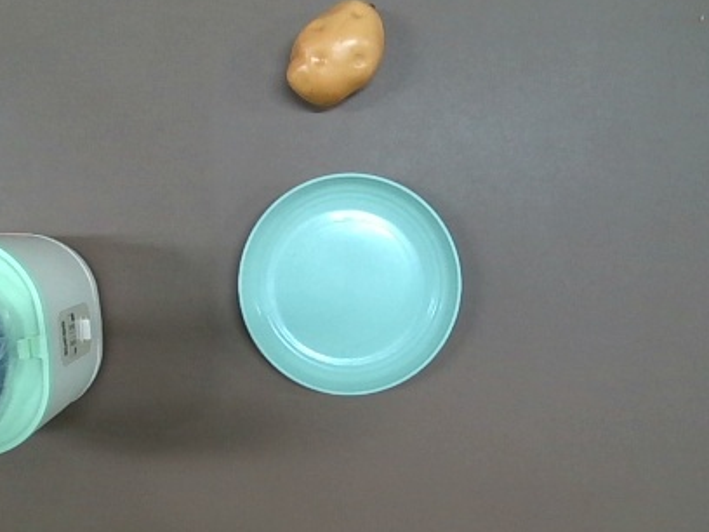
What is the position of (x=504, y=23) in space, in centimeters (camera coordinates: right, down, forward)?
(13.0, -21.0, 60.8)

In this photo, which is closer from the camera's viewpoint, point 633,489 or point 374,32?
point 374,32

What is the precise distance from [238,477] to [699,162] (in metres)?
0.515

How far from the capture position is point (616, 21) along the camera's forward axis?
2.004 feet

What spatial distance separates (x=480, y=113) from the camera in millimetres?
613

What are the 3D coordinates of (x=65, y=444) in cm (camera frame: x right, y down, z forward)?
(-28.0, 17.2, 62.3)

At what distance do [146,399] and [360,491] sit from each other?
22.4cm

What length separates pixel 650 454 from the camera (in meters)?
0.639

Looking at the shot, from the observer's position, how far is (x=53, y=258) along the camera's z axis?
0.527 metres

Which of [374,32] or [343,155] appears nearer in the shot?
[374,32]

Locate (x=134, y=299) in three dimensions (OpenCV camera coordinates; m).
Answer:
(-0.205, 0.032, 0.615)

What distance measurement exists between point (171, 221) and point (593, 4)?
0.418m

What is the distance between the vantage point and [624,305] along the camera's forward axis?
62.8cm

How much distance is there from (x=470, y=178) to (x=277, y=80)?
0.631 ft

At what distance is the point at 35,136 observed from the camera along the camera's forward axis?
0.603 m

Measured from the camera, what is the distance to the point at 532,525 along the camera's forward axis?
2.102 feet

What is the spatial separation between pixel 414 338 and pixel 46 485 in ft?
1.266

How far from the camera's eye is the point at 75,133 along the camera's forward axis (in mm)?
604

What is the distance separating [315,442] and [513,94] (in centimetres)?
36.6

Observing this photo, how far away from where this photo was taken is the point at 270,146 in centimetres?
61.0
